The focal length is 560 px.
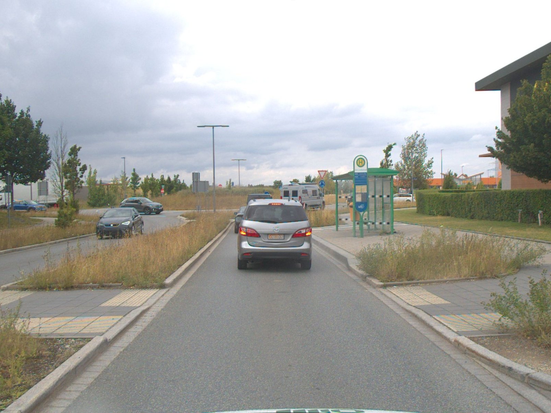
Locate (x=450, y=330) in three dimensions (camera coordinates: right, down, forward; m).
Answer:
(2.04, 1.38, 6.43)

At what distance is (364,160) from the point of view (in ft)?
68.2

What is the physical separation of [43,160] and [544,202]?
3483 cm

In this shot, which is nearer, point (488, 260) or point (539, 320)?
point (539, 320)

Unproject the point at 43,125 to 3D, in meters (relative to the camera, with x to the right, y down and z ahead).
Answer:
(-17.63, -5.89, 42.73)

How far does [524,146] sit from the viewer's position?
21.1 m

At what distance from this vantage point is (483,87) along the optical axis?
133 ft

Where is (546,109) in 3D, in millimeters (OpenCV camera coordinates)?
(10308, -3524, 20857)

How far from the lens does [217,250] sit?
719 inches

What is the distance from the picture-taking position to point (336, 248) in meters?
17.0

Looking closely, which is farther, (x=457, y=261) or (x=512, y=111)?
(x=512, y=111)

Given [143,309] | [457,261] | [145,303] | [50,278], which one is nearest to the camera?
[143,309]

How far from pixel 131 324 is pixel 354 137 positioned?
49.6 feet

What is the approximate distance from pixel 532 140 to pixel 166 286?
16962 millimetres

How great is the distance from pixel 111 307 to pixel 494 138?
19.5 meters

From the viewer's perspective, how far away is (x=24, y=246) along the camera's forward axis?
22.1 m

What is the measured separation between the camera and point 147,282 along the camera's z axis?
10.0 metres

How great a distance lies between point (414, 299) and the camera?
875cm

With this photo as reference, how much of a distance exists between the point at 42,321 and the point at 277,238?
6009 millimetres

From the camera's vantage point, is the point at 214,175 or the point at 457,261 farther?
the point at 214,175

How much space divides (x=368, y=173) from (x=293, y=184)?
2806 centimetres

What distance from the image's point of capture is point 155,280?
10197 mm

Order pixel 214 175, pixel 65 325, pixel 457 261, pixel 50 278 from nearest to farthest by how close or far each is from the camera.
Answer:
pixel 65 325 → pixel 50 278 → pixel 457 261 → pixel 214 175
